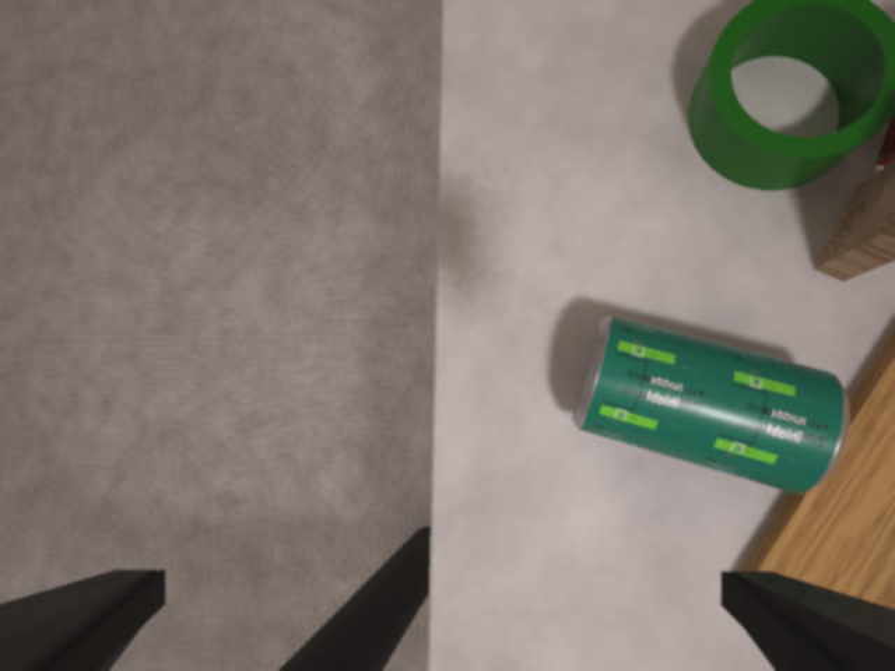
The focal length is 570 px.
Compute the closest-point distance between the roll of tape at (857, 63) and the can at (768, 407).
about 104 mm
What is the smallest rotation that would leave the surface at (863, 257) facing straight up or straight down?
about 90 deg
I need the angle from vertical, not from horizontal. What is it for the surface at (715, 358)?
about 49 deg
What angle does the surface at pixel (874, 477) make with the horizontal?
about 0 deg
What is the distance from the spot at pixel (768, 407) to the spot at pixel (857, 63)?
about 209 mm
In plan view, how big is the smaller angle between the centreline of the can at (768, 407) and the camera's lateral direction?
about 16 deg
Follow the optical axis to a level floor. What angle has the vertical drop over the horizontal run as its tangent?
about 78 deg
